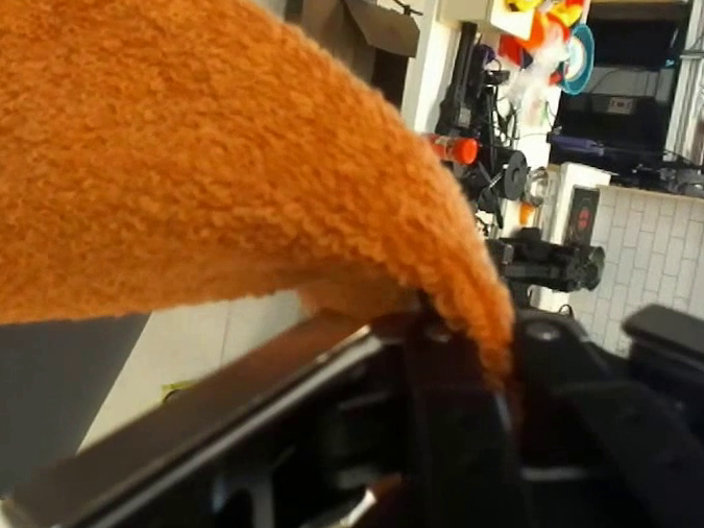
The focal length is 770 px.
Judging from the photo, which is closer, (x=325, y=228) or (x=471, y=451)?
(x=471, y=451)

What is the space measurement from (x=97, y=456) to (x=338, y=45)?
171.3cm

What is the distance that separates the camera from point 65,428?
1.000 m

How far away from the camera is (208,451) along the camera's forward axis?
9.6 cm

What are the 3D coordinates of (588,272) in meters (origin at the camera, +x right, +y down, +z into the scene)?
(0.498, 0.017, 1.630)

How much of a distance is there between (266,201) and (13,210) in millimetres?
45

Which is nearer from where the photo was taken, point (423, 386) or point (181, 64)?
point (423, 386)

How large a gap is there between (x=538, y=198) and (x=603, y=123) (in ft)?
3.262

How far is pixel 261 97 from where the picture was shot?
12.8cm

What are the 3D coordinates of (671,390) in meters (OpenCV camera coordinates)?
(0.049, 0.019, 0.121)

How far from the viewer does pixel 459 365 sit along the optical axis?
0.113 m

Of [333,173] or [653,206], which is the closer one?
[333,173]

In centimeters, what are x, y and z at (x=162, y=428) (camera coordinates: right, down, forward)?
(-2.5, 2.1, 10.0)

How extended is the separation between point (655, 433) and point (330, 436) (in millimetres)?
45

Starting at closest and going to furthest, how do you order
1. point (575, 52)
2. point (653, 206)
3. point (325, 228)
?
point (325, 228), point (575, 52), point (653, 206)

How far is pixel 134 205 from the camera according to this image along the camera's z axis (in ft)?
0.417

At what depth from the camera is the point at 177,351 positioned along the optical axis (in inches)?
70.98

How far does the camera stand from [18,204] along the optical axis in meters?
0.131

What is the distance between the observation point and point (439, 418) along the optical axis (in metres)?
0.099

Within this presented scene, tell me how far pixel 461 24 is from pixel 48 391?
0.898 metres

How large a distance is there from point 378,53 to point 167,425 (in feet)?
5.874

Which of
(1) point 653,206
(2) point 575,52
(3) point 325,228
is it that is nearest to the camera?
(3) point 325,228

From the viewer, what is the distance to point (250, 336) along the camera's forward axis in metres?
1.983
